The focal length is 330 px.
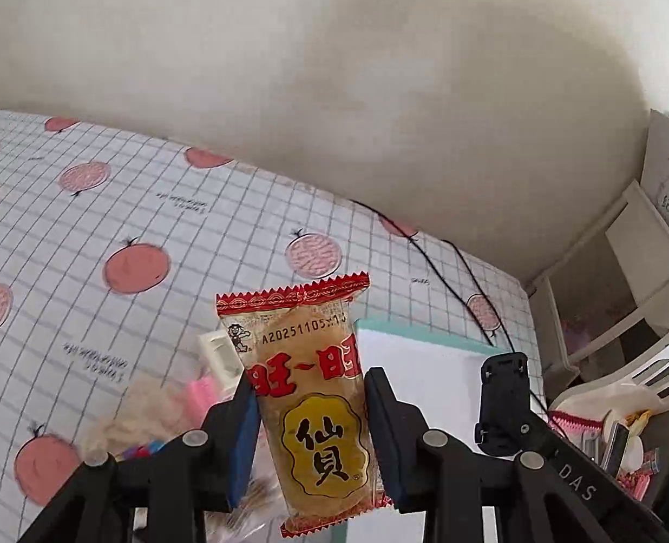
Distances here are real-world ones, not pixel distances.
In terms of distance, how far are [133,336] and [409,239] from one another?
37.5 centimetres

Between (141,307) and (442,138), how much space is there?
452 mm

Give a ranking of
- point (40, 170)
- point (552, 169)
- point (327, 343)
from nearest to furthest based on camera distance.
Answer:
point (327, 343)
point (40, 170)
point (552, 169)

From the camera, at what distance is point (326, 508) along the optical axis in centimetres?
9.4

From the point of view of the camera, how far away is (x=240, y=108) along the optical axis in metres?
0.466

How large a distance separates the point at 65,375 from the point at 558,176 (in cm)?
68.6

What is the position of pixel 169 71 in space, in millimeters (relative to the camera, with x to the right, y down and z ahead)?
(-259, -332, 420)

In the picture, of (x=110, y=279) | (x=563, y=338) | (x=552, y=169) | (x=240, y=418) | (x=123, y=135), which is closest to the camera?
(x=240, y=418)

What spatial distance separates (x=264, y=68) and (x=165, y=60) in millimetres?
172

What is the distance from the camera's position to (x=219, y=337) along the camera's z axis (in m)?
0.257

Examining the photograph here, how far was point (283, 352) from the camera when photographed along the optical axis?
3.97 inches

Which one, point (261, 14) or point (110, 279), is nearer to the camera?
point (110, 279)

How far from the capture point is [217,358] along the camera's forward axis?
0.243 metres

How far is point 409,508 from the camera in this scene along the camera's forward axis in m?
0.063

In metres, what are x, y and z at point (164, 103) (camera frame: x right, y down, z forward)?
(-0.283, -0.295, 0.463)

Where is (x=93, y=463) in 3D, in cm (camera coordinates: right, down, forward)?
(-5.8, 4.7, 5.5)

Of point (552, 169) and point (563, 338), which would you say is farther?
point (563, 338)

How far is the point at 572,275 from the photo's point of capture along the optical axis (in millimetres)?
536

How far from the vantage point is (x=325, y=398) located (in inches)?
3.93

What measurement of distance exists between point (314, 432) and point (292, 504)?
1.18 inches

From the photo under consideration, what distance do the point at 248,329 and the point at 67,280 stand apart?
0.276 meters

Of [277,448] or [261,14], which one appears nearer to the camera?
[277,448]

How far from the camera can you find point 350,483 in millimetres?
97
